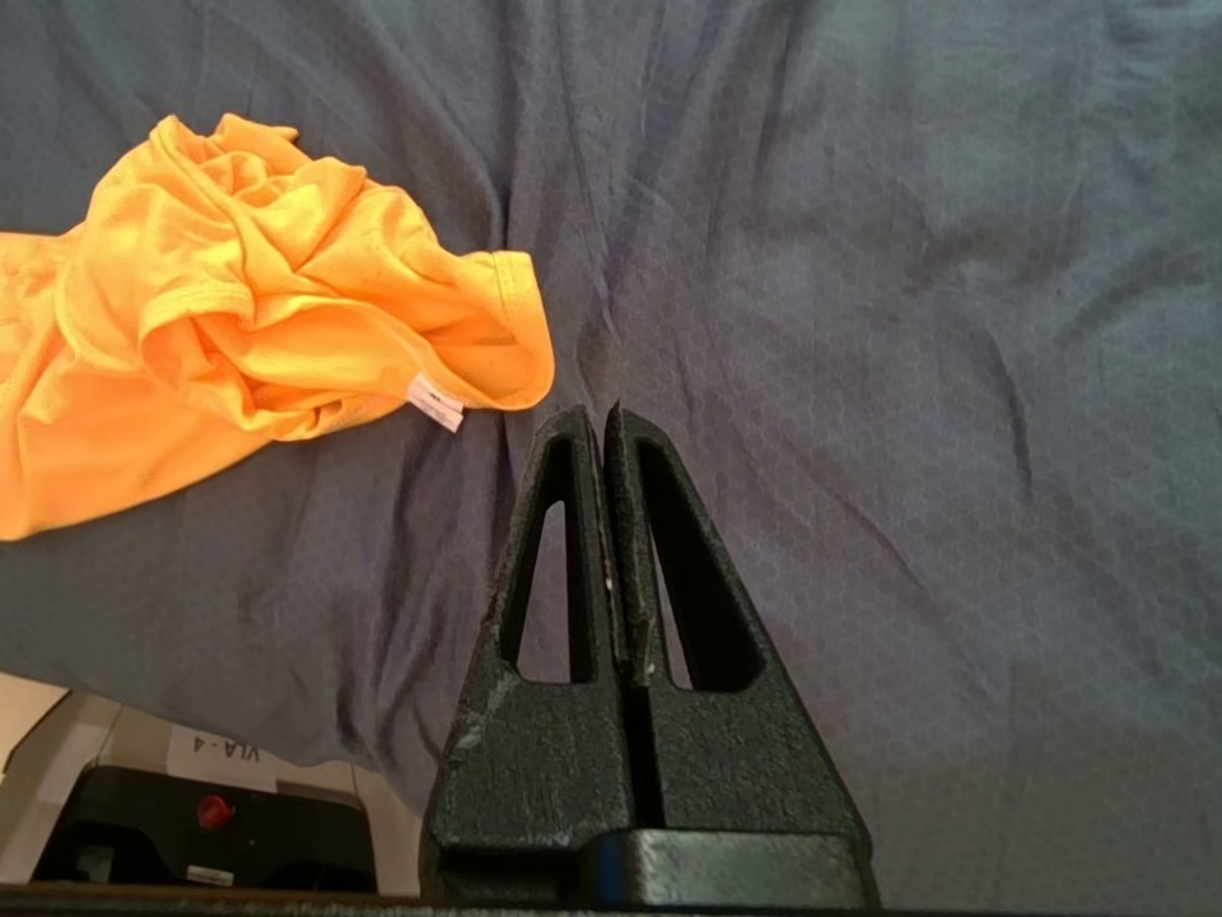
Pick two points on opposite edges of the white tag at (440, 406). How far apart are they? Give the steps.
Actual span: about 2.6 cm
Edge pixels: (411, 384), (460, 422)
Span in the image = sqrt((460 - 411)^2 + (422 - 384)^2) = 62 px
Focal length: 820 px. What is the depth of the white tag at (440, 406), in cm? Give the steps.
Distance from the camera = focal length * actual span / span in the image = 820 * 2.6 / 62 = 34.4 cm
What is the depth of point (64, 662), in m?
0.390
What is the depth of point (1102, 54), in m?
0.365
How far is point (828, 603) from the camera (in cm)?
30.8
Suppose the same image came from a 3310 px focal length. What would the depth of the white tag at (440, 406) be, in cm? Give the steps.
Distance from the camera = focal length * actual span / span in the image = 3310 * 2.6 / 62 = 138.8 cm
